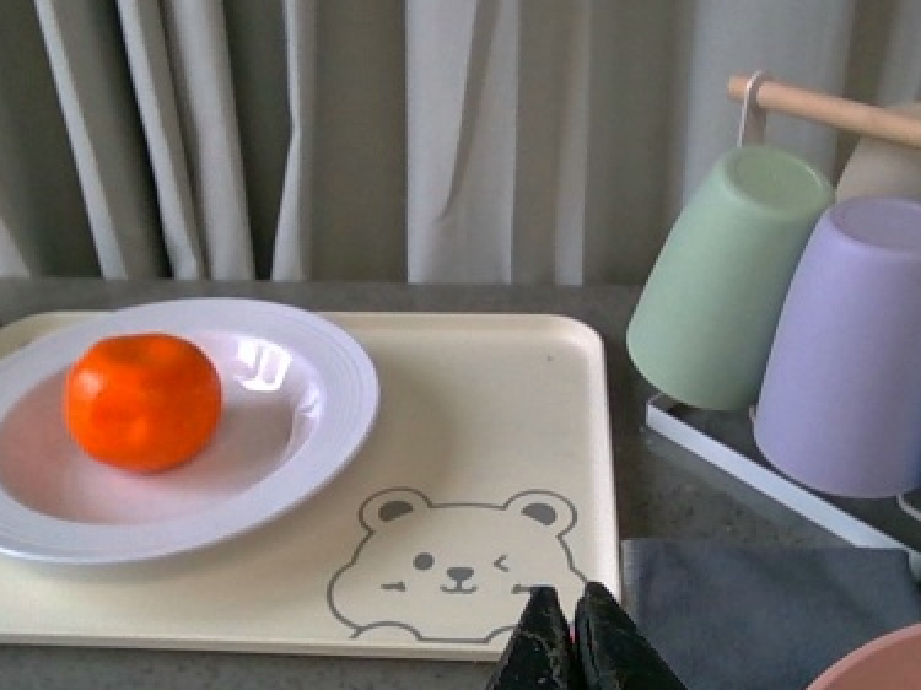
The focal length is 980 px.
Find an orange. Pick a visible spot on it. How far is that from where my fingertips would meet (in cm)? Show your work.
Where the fingertips would meet: at (568, 614), depth ≈ 10.0 cm
Orange: at (143, 394), depth ≈ 46.3 cm
Ahead = object depth − fingertip depth = 46.3 − 10.0 = 36.3 cm
Right of the fingertips ≈ -17.3 cm
Down from the fingertips ≈ -2.3 cm
Straight-line distance = √(ahead² + right² + down²) = √(36.3² + (-17.3)² + (-2.3)²) = 40.3 cm
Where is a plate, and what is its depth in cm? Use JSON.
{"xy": [8, 480], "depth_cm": 46.4}
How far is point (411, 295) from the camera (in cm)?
66.8
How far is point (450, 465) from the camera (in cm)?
50.7
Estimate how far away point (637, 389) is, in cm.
56.5
